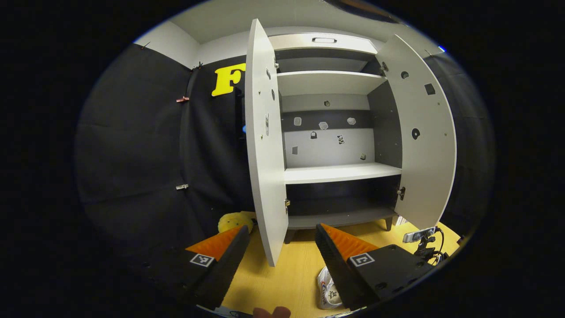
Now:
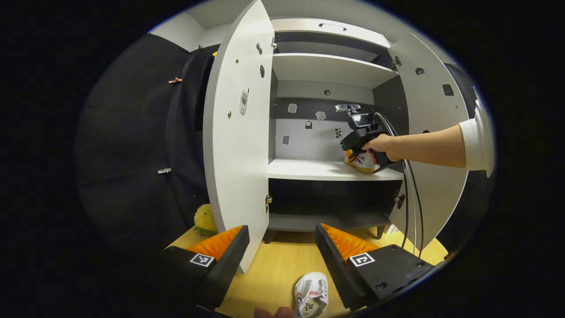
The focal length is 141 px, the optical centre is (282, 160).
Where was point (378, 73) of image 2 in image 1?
[369, 80]
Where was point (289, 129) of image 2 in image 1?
[297, 140]
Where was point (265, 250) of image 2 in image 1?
[287, 249]
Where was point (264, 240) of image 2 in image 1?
[285, 240]
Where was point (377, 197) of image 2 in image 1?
[380, 192]
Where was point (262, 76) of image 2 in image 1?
[273, 99]
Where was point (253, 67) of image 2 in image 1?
[267, 93]
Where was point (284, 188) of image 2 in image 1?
[299, 192]
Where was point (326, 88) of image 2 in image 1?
[326, 100]
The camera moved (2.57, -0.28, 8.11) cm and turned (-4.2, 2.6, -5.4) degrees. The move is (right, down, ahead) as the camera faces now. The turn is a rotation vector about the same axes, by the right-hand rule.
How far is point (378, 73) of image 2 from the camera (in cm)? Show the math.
Match in image 1: (369, 80)
Lens distortion: too large to triangulate
Depth by eye ≈ 35.9 cm
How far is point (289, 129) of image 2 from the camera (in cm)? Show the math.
Match in image 1: (297, 140)
Lens distortion: small
Corrected for the turn = (297, 140) rotated by (4.2, -2.6, 5.4) degrees = (293, 131)
Disparity in x = 293 − 289 = 4 px, too small to triangulate
Depth by eye ≈ 63.8 cm
